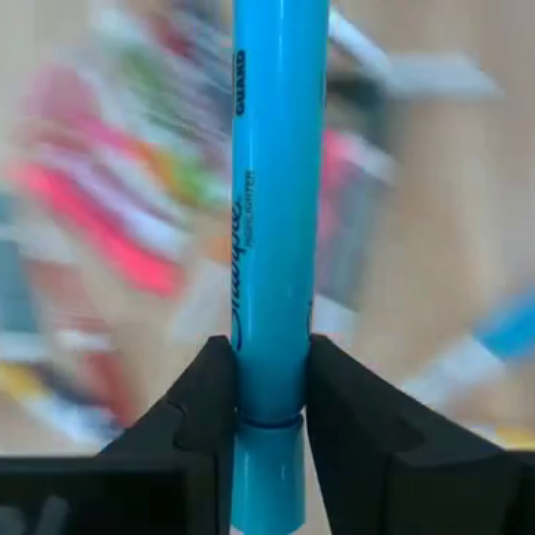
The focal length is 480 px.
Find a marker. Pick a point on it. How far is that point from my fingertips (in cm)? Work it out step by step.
Where the fingertips would meet: pixel (266, 353), depth ≈ 10.9 cm
Marker: pixel (275, 208), depth ≈ 8.3 cm
Forward = object depth − fingertip depth = 8.3 − 10.9 = -2.6 cm
Right of the fingertips ≈ -0.1 cm
Down from the fingertips ≈ -2.9 cm
Straight-line distance = √(forward² + right² + down²) = √((-2.6)² + (-0.1)² + (-2.9)²) = 3.9 cm
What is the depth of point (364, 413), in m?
0.069
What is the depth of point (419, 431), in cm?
6.3
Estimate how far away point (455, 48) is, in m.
0.232
